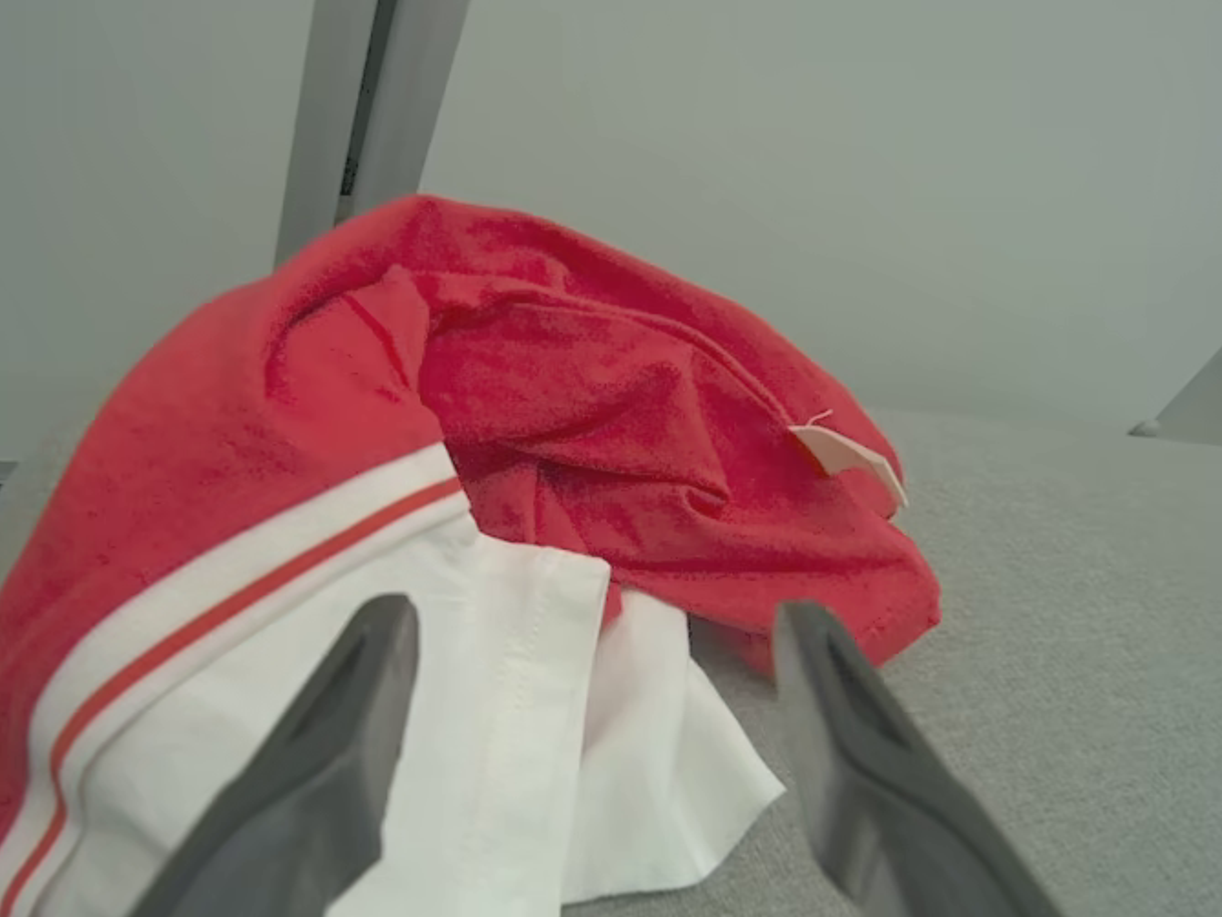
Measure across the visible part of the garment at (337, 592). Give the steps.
Real span ≈ 16.6 cm
Opposite edges: (95, 418), (714, 865)
Apparent span = √((714 - 95)² + (865 - 418)²) = 764 px
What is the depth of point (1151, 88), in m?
0.689
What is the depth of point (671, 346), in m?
0.239
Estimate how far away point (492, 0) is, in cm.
49.6
